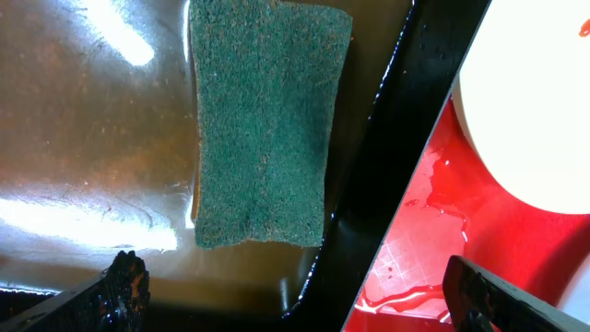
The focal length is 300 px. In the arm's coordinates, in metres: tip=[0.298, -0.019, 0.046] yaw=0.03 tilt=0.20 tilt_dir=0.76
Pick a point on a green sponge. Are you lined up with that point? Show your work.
Green sponge: pixel (268, 121)
Where the gripper would land: (277, 203)
Error right in the image: about -0.003 m
Error up in the image: about 0.039 m
Image right, in the arm's axes = (cos(yaw), sin(yaw)) = (cos(0.03), sin(0.03)) = (1.000, 0.030)
Image up, in the arm's axes = (-sin(yaw), cos(yaw)) = (-0.030, 1.000)
Move = error right * image right + error up * image up = -0.003 * (1.000, 0.030) + 0.039 * (-0.030, 1.000) = (-0.004, 0.039) m
Goal = tip + move = (0.298, -0.019) + (-0.004, 0.039) = (0.294, 0.020) m
Length of the move = sqrt((-0.004)^2 + 0.039^2) = 0.039 m
Lined up (within 0.02 m)? 0.039 >= 0.02, so no
